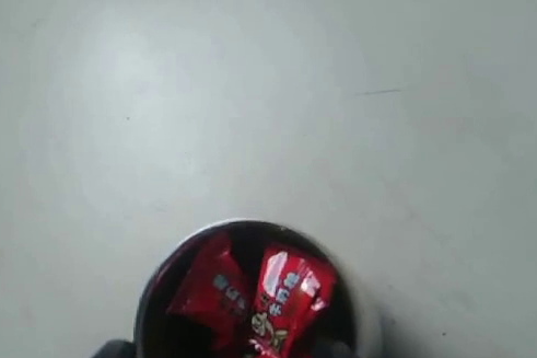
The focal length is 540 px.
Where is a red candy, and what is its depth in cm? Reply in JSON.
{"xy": [212, 292], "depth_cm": 16.2}
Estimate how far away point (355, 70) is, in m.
0.24
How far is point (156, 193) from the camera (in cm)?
25.4
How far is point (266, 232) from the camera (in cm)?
15.7
